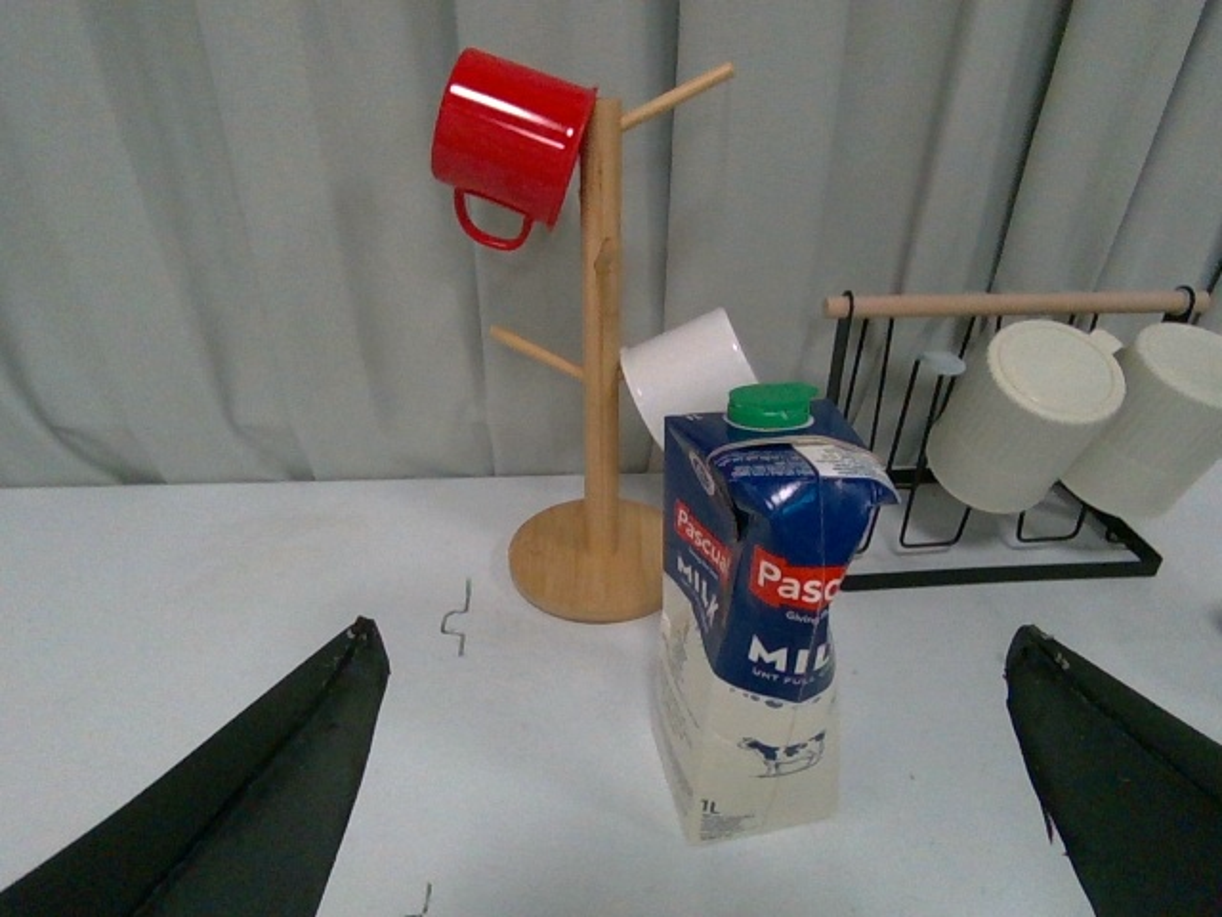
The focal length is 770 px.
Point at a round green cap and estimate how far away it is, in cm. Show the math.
Position in the image: (770, 405)
Endpoints: (728, 405), (808, 405)
Size in the image = 808 − 728 = 80 px
Real size ≈ 2.8 cm
Distance = focal length × real size / size in the image = 770 × 2.8 / 80 = 26.9 cm
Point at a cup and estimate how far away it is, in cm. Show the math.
Position in the image: (510, 123)
Endpoints: (434, 131), (570, 176)
Size in the image = √((570 − 434)² + (176 − 131)²) = 143 px
Real size ≈ 6.7 cm
Distance = focal length × real size / size in the image = 770 × 6.7 / 143 = 36.1 cm
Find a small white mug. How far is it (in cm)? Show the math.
Position in the image: (684, 371)
Endpoints: (635, 400), (742, 349)
Size in the image = √((742 − 635)² + (400 − 349)²) = 119 px
Real size ≈ 6.5 cm
Distance = focal length × real size / size in the image = 770 × 6.5 / 119 = 42.1 cm
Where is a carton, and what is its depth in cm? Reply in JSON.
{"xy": [770, 507], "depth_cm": 23.8}
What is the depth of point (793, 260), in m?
0.503
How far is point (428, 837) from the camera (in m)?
0.348
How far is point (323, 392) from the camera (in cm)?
54.7
